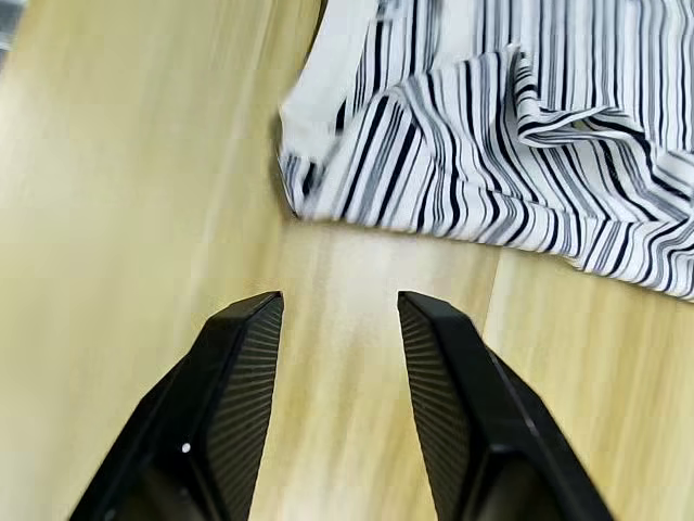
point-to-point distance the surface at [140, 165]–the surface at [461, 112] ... 149 millimetres
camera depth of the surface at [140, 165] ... 138 millimetres
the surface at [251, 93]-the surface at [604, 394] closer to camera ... the surface at [251, 93]
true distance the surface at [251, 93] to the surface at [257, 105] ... 6 millimetres
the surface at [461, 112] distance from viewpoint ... 163 millimetres
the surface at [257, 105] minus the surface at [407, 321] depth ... 58 millimetres
